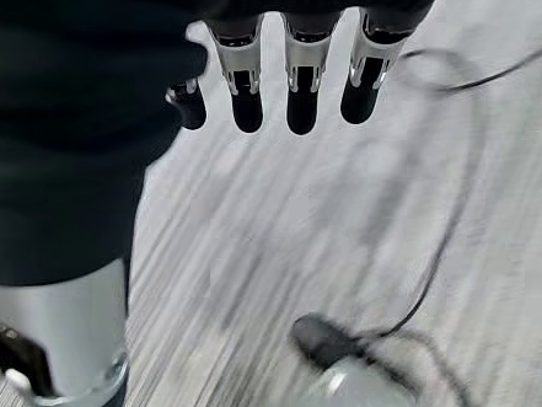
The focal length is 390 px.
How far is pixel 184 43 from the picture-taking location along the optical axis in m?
0.067

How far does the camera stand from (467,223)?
23.79 inches

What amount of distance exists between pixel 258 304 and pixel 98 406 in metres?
0.552

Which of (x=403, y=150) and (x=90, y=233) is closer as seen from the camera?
(x=90, y=233)

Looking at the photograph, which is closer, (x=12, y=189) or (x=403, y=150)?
(x=12, y=189)

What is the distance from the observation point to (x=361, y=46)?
0.132 m

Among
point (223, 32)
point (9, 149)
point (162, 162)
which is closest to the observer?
point (9, 149)

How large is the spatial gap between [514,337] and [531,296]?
65 millimetres

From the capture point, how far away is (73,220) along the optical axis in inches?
2.41

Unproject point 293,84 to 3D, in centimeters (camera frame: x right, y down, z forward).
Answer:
(1.0, -5.2, 17.1)

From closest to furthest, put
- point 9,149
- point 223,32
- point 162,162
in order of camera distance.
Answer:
point 9,149, point 223,32, point 162,162

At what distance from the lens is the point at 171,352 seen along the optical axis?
0.623 metres

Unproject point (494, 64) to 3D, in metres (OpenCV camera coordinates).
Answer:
(0.378, -0.234, 0.667)

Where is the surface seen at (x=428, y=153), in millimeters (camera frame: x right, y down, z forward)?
(260, -83, 644)

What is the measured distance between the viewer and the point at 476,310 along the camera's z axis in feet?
1.871

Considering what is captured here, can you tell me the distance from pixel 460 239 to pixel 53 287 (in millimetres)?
630

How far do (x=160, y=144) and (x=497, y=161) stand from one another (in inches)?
26.46

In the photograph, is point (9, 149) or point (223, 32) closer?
point (9, 149)

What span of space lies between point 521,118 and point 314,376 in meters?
0.529

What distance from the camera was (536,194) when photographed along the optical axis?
0.598m

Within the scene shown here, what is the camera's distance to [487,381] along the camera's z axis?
0.545 m

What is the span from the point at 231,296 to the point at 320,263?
0.156 metres

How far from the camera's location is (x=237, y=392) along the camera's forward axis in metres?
0.591
